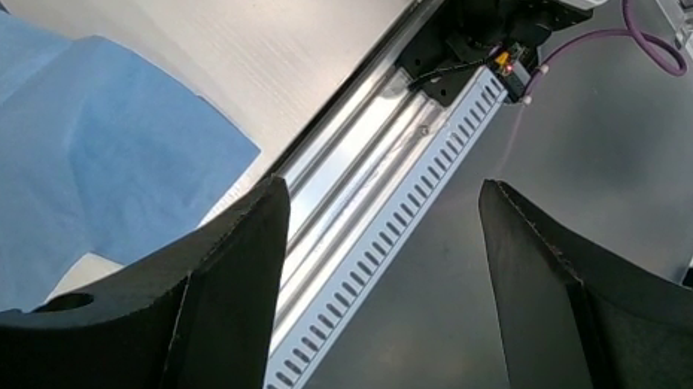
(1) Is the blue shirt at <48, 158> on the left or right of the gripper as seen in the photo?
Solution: left
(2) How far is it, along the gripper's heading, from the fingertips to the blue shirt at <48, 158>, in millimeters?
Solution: approximately 126 mm
